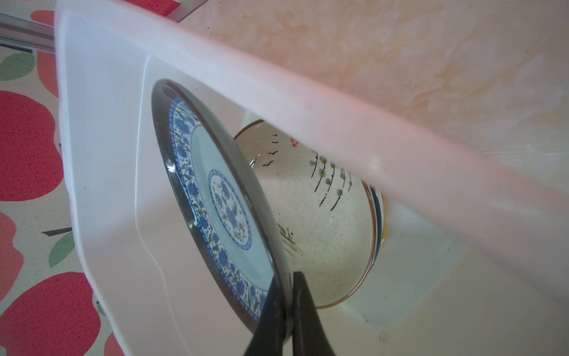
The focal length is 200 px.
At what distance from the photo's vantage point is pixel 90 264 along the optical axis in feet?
0.66

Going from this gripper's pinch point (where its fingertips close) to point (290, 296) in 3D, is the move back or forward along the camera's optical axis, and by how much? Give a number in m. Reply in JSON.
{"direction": "back", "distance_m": 0.017}

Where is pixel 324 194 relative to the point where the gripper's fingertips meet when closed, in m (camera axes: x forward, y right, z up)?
(0.095, 0.037, 0.032)

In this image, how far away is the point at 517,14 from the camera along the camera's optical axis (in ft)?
0.47

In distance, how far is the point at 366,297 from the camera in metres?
0.23

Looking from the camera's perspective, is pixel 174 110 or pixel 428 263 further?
pixel 428 263

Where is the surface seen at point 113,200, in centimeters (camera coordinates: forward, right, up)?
(20.0, -17.4, -2.6)

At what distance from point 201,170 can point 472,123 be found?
8.72 inches

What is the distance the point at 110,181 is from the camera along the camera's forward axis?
0.616 ft

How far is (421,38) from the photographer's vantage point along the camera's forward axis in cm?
17.5

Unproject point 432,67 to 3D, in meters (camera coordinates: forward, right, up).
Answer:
(0.173, 0.129, 0.086)

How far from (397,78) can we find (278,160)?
0.14 m

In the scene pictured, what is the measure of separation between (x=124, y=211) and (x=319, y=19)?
288 millimetres

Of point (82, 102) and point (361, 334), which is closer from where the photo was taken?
point (82, 102)

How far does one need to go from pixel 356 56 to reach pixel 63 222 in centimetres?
62.0

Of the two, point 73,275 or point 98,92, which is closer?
point 98,92

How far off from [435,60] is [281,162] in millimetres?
159

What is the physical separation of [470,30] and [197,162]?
234mm

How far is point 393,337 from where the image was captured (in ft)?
0.72

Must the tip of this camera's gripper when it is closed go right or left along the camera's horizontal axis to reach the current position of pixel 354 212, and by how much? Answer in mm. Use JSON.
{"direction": "right", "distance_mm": 60}

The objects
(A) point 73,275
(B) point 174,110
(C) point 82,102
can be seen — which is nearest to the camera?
(B) point 174,110

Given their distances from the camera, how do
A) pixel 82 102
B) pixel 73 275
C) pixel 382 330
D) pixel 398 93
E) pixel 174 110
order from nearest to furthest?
pixel 174 110 → pixel 82 102 → pixel 398 93 → pixel 382 330 → pixel 73 275

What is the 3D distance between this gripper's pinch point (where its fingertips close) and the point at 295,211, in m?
0.12

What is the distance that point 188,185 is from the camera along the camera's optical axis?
0.17m

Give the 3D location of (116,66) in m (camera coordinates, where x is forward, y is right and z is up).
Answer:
(0.142, -0.121, 0.071)

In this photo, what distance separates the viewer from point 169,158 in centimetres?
15.8

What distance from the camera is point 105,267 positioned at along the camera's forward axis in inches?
8.22
